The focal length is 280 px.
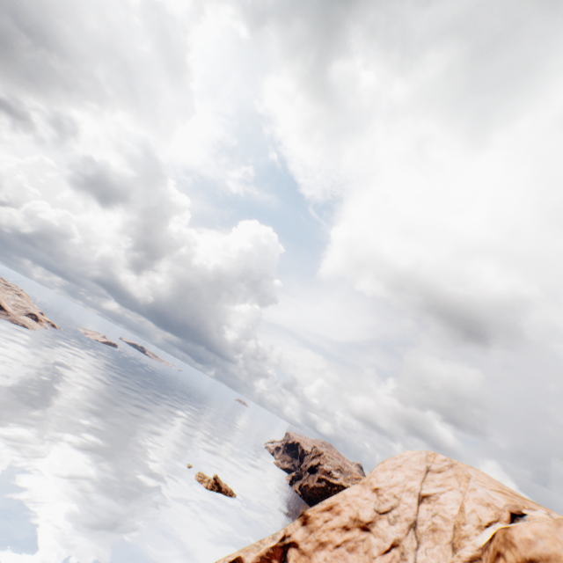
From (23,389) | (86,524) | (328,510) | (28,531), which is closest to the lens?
(28,531)

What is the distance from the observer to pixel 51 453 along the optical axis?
44375 mm

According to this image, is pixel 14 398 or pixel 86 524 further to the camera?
pixel 14 398

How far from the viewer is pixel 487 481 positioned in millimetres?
31000

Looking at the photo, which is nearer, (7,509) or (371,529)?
(7,509)

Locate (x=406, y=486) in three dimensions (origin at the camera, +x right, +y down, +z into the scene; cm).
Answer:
(1707, 2798, 3834)

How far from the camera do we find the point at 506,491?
2967 cm

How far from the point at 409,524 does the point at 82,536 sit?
38.4 meters

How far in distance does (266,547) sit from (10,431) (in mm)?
42993

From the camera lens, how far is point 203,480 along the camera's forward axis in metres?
63.6

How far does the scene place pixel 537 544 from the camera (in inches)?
363

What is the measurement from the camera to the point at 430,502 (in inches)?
1357

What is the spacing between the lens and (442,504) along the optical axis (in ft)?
109

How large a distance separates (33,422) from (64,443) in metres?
7.26

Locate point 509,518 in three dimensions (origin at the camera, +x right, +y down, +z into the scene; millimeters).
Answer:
(20387, 21173, 25141)

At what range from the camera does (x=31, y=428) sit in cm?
4791

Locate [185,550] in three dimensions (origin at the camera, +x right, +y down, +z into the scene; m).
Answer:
(-13.55, 37.80, 39.59)

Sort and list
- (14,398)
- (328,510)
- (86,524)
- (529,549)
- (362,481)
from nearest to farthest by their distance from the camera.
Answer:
(529,549) → (86,524) → (328,510) → (362,481) → (14,398)

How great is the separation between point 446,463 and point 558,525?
3757 cm

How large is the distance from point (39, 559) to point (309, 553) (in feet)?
101

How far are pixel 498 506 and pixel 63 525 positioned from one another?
46692 mm

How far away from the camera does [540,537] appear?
927 cm

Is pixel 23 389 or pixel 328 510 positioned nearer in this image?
pixel 328 510
